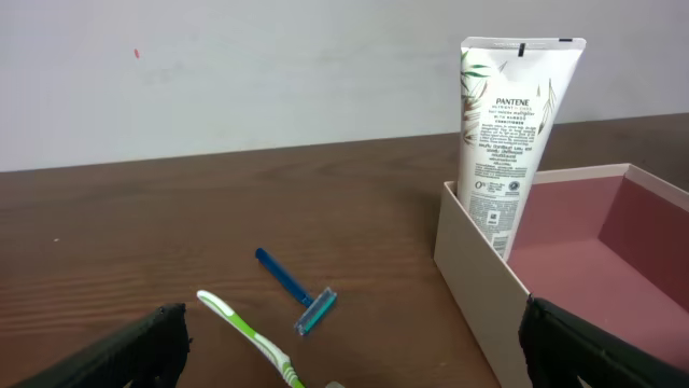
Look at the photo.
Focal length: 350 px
Q: If a crop mistakenly cut the white Pantene tube out of the photo, which half was kept, right or left?
A: Left.
Q: After the wrist spins the camera 360 degrees about its viewing axis, where does the white Pantene tube appear, left or right?
A: Right.
